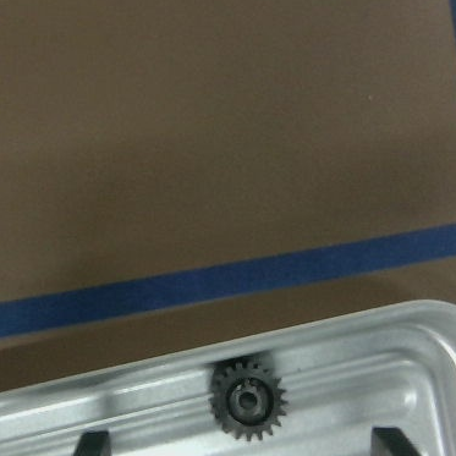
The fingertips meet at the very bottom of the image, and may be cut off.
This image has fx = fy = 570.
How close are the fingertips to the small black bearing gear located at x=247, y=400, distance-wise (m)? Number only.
0.016

